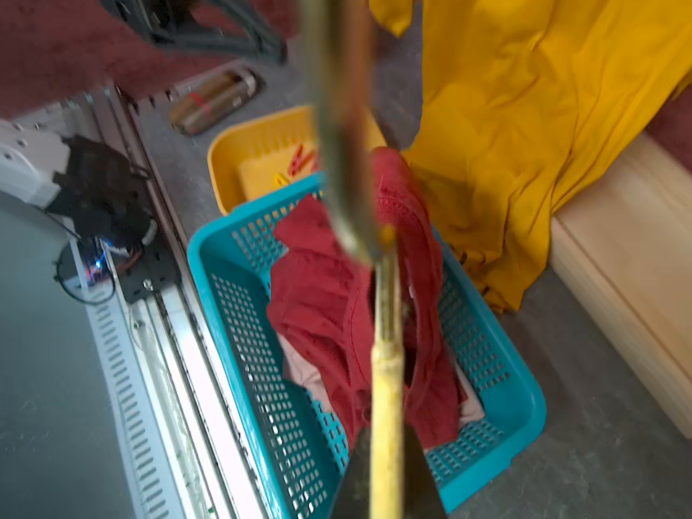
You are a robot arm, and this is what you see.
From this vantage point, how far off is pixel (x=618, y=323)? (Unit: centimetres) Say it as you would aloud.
Forty-two centimetres
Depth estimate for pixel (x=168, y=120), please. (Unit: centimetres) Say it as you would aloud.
Sixty-two centimetres
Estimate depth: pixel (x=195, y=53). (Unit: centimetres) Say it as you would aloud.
Twenty centimetres
